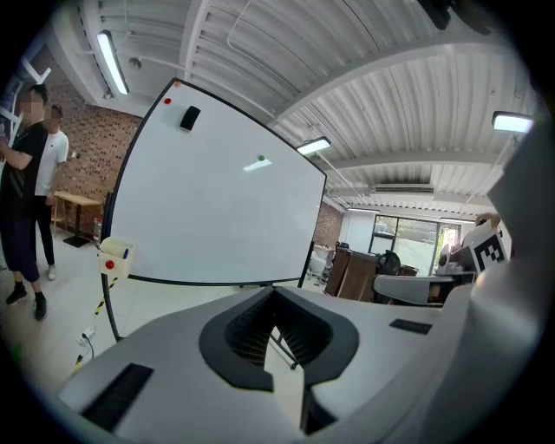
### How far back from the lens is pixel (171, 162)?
~1.4ft.

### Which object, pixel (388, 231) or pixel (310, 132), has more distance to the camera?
Pixel (388, 231).

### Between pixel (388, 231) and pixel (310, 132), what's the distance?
~15.0ft.

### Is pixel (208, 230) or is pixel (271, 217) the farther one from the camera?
Pixel (271, 217).

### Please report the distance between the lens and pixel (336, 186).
~13.1ft.

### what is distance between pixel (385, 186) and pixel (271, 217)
~10.9ft.

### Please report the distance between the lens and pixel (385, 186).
~8.5ft.

